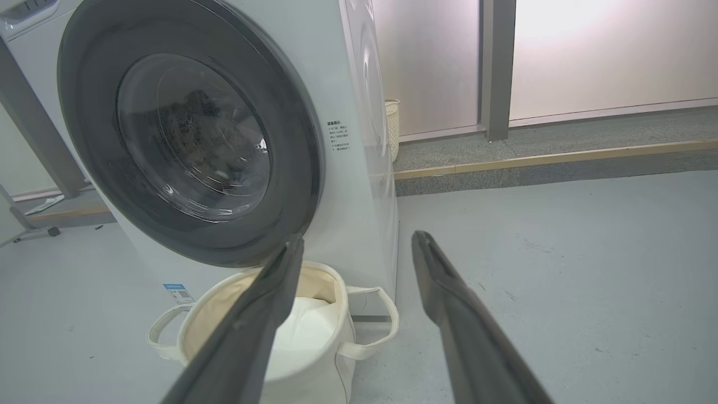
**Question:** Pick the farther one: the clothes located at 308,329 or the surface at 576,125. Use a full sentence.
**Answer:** Of the clothes located at 308,329 and the surface at 576,125, the one farther from the camera is the surface at 576,125.

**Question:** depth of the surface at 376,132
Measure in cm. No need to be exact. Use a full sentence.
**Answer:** From where the picture was taken, the surface at 376,132 is about 59 cm away.

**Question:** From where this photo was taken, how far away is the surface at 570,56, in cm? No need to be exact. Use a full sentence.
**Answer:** Looking through the camera, the surface at 570,56 is about 108 cm away.

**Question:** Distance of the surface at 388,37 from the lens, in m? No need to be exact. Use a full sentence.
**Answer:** The surface at 388,37 appears at a camera distance of 1.15 m.

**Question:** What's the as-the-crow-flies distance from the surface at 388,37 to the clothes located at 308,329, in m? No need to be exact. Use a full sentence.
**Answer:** The distance of the surface at 388,37 from the clothes located at 308,329 is about 1.14 m.

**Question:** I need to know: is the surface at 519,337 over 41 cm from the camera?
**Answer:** Yes

